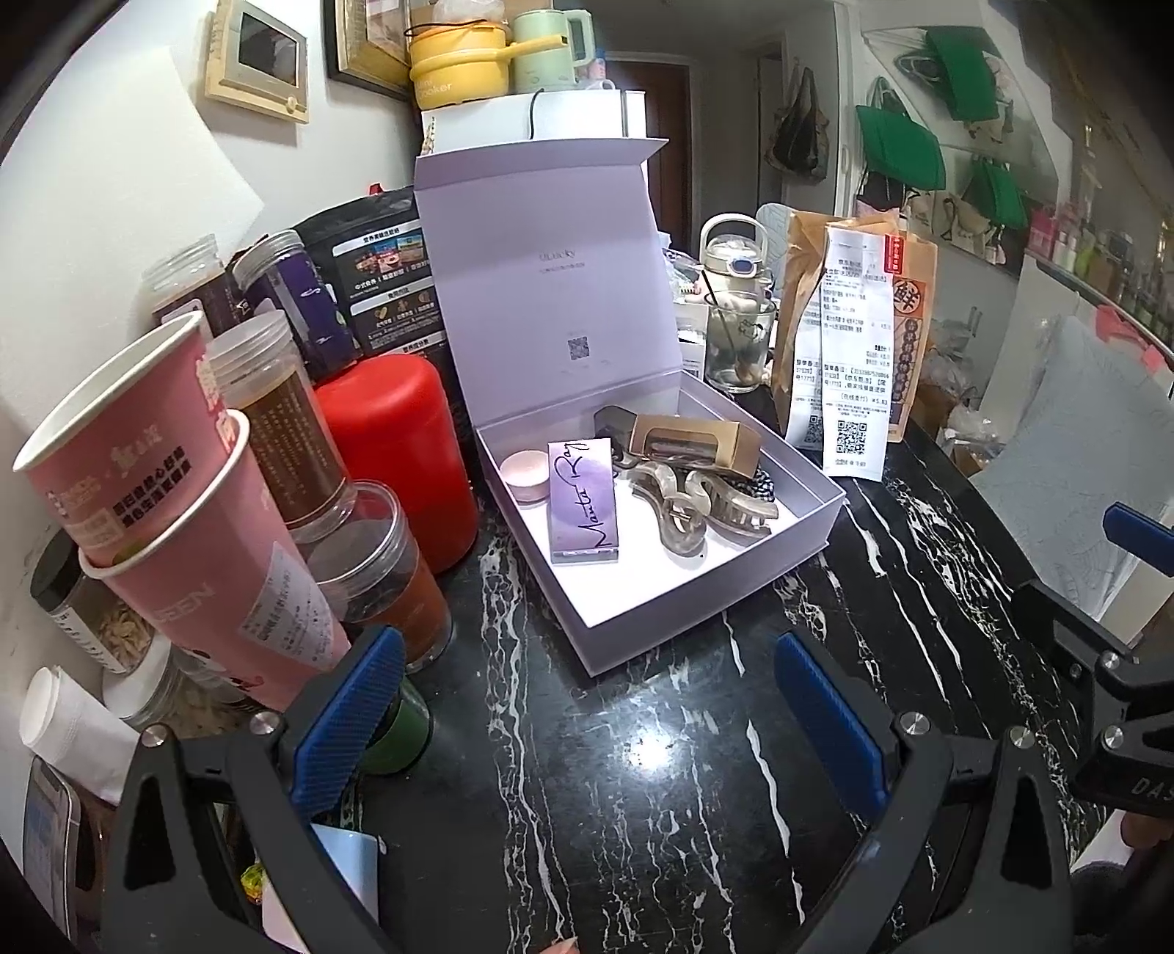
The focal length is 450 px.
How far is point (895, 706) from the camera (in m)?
0.227
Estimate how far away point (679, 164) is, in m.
2.971
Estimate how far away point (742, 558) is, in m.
0.269
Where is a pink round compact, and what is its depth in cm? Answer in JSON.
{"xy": [523, 472], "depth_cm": 38.6}
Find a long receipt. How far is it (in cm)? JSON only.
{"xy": [858, 282], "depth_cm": 33.6}
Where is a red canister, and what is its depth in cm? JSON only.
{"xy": [389, 419], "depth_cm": 24.7}
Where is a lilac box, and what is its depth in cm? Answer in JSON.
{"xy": [585, 531], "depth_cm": 33.3}
